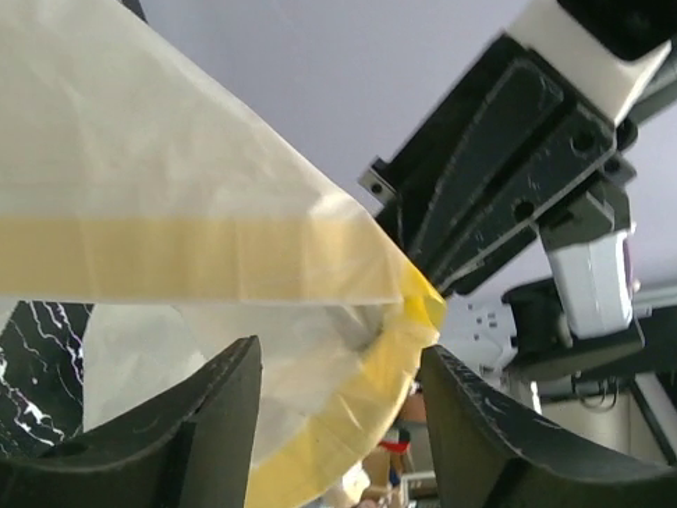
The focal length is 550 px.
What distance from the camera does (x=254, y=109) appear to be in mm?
748

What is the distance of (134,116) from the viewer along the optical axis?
17.7 centimetres

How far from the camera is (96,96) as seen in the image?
0.177 metres

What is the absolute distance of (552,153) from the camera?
20.4 cm

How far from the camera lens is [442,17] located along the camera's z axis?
66.5cm

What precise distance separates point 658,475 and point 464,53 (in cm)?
71.3

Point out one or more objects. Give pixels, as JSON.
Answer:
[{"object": "yellow band", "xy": [321, 430]}, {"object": "film", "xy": [112, 138]}]

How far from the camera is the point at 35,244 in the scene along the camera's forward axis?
170 mm

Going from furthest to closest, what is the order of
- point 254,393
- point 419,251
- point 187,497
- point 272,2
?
point 272,2
point 419,251
point 254,393
point 187,497

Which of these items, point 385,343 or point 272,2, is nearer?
point 385,343

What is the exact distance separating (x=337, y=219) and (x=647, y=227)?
780 millimetres

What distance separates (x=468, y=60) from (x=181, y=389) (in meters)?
0.679

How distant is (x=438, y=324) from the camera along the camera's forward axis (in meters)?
0.185

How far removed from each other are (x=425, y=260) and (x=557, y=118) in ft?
0.241

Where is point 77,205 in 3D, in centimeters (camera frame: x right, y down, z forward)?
(-8.1, -1.5, 17.1)

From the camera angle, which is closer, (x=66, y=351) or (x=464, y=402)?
(x=464, y=402)

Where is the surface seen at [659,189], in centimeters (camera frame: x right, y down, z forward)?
(45.9, -9.2, 76.6)

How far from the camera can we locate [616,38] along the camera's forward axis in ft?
0.661
